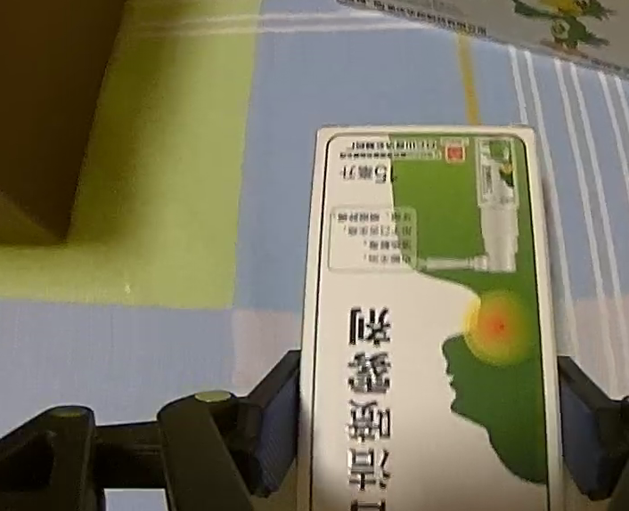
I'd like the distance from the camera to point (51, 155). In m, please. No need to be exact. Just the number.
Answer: 0.18
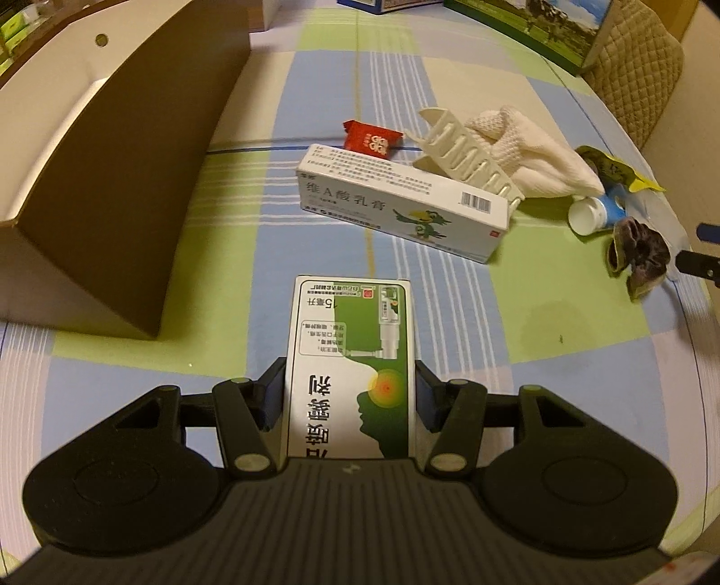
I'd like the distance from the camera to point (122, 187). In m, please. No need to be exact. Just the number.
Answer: 0.12
